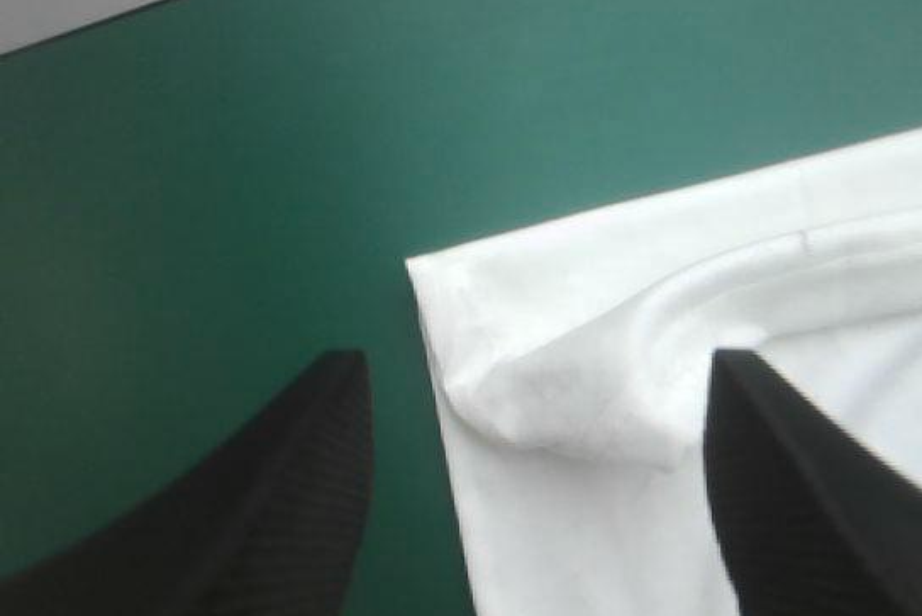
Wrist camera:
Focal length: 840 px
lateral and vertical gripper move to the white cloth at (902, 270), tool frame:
12cm to the right and 5cm down
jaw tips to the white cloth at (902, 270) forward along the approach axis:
14cm
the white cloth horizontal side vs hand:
right
